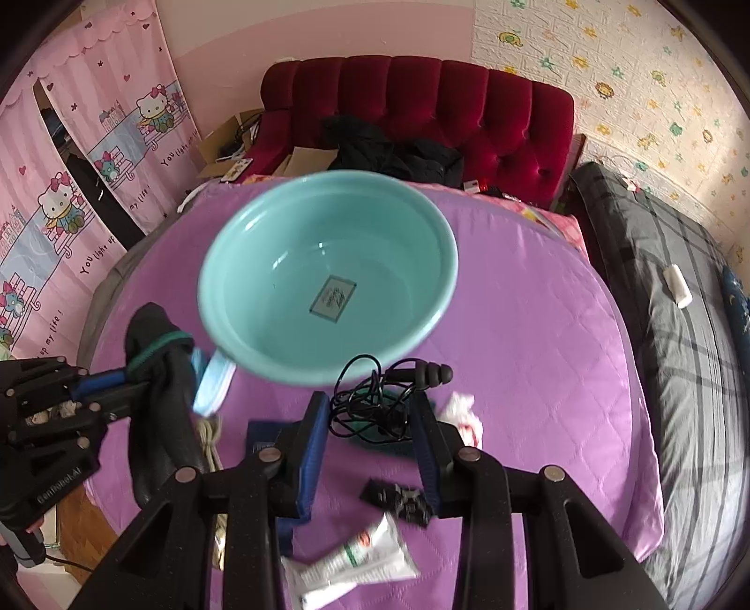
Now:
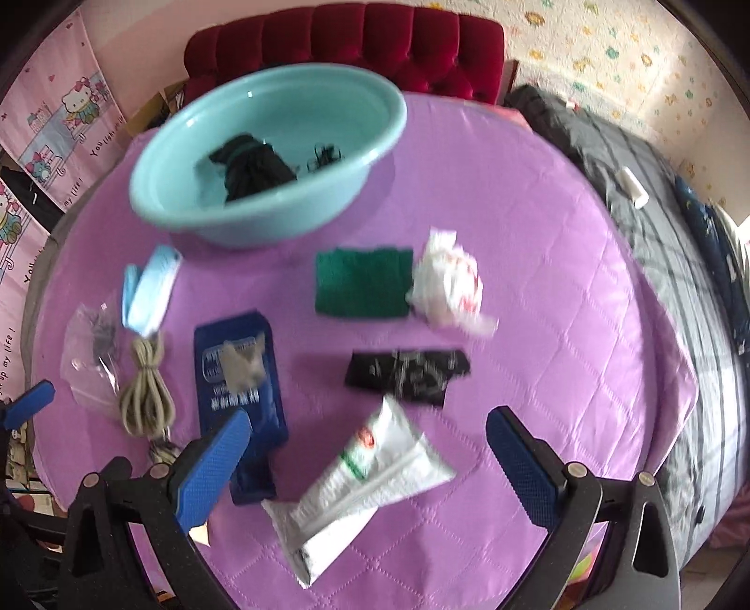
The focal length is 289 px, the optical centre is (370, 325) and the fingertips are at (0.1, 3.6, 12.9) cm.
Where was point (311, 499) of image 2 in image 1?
[317, 569]
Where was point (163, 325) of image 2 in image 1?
[221, 409]
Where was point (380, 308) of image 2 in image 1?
[398, 448]
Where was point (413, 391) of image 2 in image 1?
[406, 517]
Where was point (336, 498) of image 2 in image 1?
[334, 573]
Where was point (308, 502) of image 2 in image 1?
[315, 570]
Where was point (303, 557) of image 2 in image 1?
[301, 601]
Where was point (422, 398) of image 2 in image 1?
[412, 521]
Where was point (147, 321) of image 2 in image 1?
[209, 405]
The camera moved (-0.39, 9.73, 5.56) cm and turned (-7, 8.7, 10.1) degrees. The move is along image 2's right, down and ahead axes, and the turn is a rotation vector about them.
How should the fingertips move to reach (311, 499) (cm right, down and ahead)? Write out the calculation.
Match in image 1: (317, 569)
Lens distortion: too large to triangulate
Depth by eye ≈ 14.8 cm
Right of the camera ≈ -3.5 cm
Down from the camera ≈ 10.5 cm
Offset = (right, down, depth) − fingertips = (-3.5, 10.5, 14.8) − (0.1, 3.6, 12.9) = (-3.6, 6.9, 1.9) cm
Is that point where the fingertips would close? no
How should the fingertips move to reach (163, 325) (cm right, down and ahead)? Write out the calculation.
Match in image 1: (221, 409)
Lens distortion: too large to triangulate
Depth by eye ≈ 23.0 cm
Right of the camera ≈ -20.2 cm
Down from the camera ≈ 0.0 cm
Offset = (right, down, depth) − fingertips = (-20.2, 0.0, 23.0) − (0.1, 3.6, 12.9) = (-20.3, -3.6, 10.1) cm
Is that point where the fingertips would close? no
